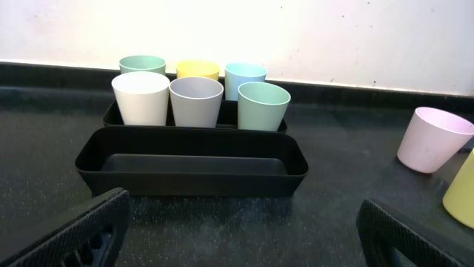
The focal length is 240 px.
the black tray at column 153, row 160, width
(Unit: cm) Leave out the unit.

8.9

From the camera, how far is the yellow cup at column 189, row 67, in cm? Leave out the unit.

45.6

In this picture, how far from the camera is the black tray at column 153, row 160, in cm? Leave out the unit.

33.2

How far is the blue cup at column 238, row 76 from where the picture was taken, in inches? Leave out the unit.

16.7

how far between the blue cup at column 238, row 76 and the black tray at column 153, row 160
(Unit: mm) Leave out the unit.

204

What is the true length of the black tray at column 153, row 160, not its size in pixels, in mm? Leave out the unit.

269

